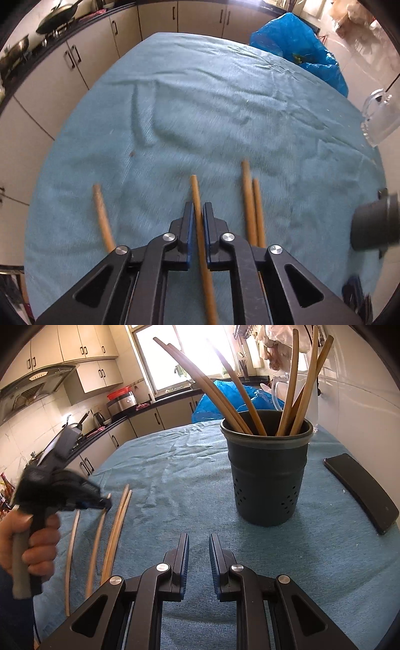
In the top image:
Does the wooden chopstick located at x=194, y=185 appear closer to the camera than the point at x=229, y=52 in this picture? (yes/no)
yes
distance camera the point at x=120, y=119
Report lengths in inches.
6.2 in
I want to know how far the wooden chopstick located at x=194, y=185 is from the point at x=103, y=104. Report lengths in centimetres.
16.2 cm
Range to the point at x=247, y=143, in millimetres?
157 mm
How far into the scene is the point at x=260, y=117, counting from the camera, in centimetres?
17.4 cm
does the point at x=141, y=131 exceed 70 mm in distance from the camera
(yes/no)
yes
